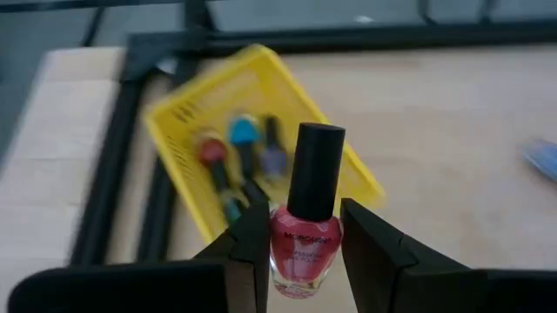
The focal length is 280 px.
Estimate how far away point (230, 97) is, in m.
0.244
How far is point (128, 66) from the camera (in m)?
0.280
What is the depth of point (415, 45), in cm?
27.5
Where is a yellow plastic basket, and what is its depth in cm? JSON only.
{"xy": [252, 87], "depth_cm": 24.7}
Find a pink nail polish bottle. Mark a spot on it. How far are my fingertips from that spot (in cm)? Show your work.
Where the fingertips would meet: pixel (307, 208), depth ≈ 11.0 cm
Pink nail polish bottle: pixel (306, 230), depth ≈ 8.2 cm
Ahead = object depth - fingertip depth = 8.2 - 11.0 = -2.8 cm
Right of the fingertips ≈ -0.3 cm
Down from the fingertips ≈ 0.2 cm
Total distance = √(ahead² + right² + down²) = √((-2.8)² + (-0.3)² + 0.2²) = 2.8 cm
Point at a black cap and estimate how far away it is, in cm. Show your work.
Location: (318, 156)
Edge pixels: (308, 220), (323, 125)
Apparent size = √((323 - 308)² + (220 - 125)²) = 96 px
Physical size ≈ 2.8 cm
Depth = focal length · physical size / apparent size = 280 · 2.8 / 96 = 8.2 cm
